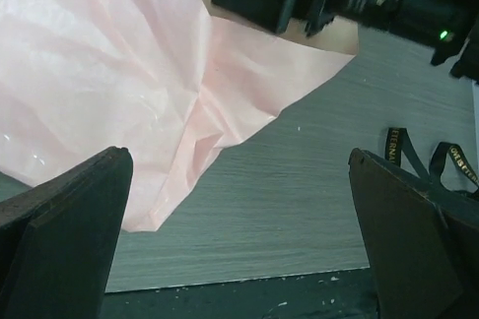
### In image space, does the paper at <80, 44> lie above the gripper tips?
Yes.

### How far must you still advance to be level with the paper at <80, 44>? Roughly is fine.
The approach-axis offset between the TCP and the paper at <80, 44> is 0.16 m.

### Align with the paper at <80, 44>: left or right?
Relative to the end effector, the paper at <80, 44> falls on the left.

